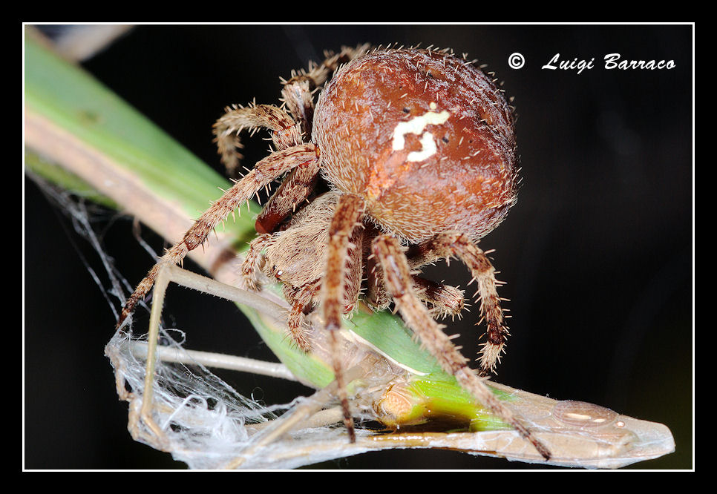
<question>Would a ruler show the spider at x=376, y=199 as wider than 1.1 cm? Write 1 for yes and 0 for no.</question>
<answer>1</answer>
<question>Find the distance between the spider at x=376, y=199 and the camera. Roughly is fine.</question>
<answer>4 cm.</answer>
